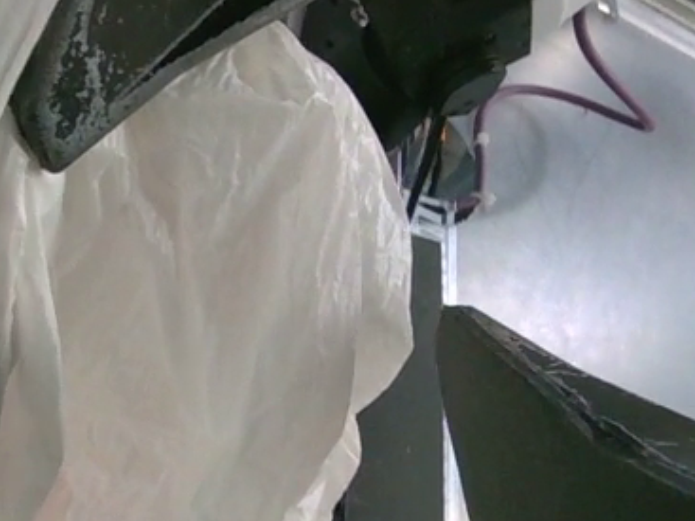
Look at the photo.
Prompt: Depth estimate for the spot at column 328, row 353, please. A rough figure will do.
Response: Maybe 0.14 m.

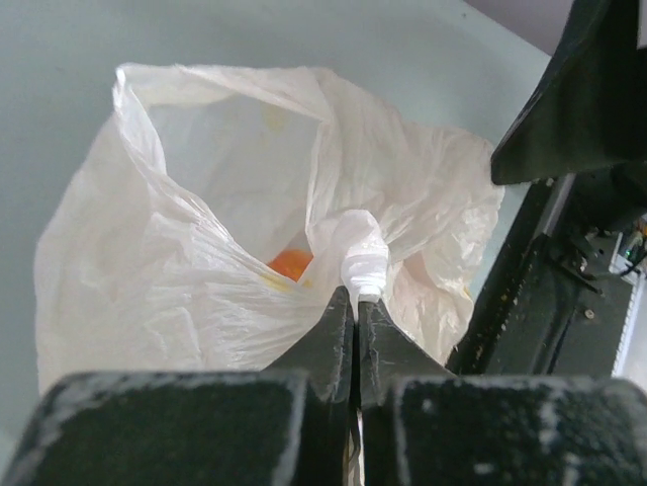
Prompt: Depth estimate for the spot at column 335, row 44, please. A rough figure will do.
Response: Maybe 0.54 m.

